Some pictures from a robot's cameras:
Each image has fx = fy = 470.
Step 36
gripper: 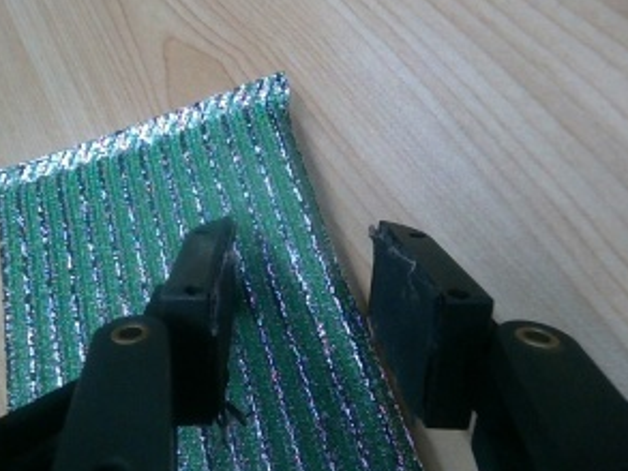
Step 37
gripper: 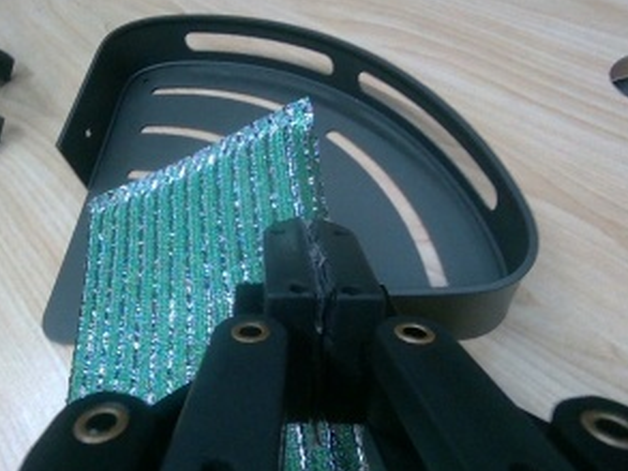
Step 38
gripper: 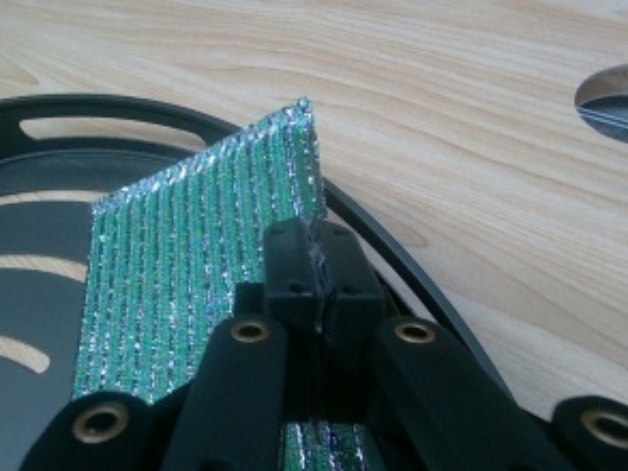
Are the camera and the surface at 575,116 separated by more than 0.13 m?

Yes.

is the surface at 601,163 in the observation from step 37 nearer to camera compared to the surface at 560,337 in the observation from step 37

No.

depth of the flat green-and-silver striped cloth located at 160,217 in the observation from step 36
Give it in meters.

Roughly 0.117 m.

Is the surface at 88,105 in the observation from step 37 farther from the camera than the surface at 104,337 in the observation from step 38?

Yes.

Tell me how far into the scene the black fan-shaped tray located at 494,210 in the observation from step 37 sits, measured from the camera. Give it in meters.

Roughly 0.217 m.

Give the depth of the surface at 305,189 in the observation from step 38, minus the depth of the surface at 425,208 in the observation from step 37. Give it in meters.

-0.112 m.

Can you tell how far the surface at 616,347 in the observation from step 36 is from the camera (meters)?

Roughly 0.112 m.

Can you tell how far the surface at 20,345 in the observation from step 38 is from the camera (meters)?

Roughly 0.177 m.

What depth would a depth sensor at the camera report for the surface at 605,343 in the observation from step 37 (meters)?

Roughly 0.195 m.

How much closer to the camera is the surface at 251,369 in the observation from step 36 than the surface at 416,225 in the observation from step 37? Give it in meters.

0.128 m.

